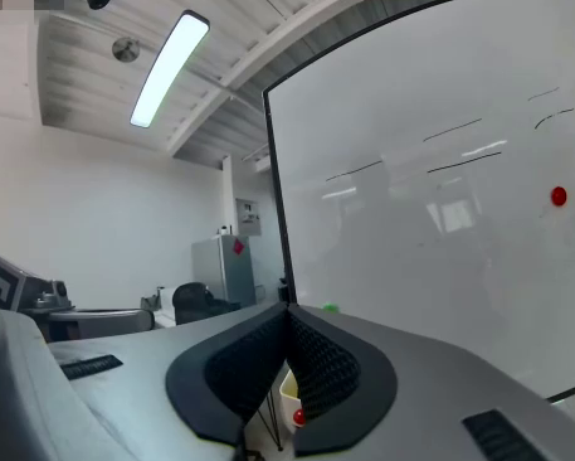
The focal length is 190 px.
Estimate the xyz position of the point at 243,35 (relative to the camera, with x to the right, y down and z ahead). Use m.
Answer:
(-0.423, -1.792, 1.217)

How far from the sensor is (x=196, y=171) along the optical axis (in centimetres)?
296.8

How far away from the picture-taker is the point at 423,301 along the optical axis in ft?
1.03

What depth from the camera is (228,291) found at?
7.613 feet

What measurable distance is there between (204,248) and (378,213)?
2.52 metres

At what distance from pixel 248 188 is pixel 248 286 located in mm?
1829

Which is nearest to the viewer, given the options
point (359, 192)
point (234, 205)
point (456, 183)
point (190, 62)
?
point (456, 183)

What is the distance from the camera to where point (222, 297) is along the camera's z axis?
2.32 meters

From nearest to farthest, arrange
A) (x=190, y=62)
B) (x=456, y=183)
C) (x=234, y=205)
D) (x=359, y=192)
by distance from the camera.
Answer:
(x=456, y=183) → (x=359, y=192) → (x=190, y=62) → (x=234, y=205)

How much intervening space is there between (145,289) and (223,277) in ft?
3.46

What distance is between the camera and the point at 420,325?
312 millimetres

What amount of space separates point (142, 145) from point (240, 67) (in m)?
2.07

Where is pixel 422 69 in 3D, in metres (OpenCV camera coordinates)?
(0.312, -0.359, 0.288)

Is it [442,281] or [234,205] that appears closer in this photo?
[442,281]

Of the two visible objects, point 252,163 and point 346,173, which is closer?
point 346,173

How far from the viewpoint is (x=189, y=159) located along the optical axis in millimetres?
2939

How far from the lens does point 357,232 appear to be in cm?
39.4

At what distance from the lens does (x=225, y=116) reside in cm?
232.9

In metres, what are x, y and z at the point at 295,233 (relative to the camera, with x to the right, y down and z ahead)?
(0.019, 0.008, 0.487)

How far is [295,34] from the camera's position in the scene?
3.678ft

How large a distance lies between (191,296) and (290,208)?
3.461ft

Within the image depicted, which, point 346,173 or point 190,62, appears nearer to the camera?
point 346,173

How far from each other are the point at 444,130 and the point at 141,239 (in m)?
2.95
